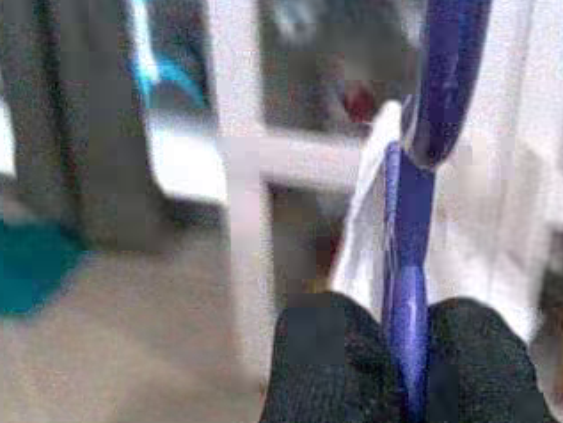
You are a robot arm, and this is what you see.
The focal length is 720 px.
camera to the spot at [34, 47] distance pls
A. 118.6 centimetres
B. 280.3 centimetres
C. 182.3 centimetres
A. 118.6 centimetres

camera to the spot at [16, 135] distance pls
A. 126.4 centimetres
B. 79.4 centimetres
A. 126.4 centimetres

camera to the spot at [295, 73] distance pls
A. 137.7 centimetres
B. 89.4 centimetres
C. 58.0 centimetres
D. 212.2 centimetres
B. 89.4 centimetres

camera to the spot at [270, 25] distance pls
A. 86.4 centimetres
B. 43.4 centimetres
A. 86.4 centimetres

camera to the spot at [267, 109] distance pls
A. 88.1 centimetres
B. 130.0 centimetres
A. 88.1 centimetres

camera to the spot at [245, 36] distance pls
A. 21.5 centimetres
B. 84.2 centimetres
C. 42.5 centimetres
B. 84.2 centimetres

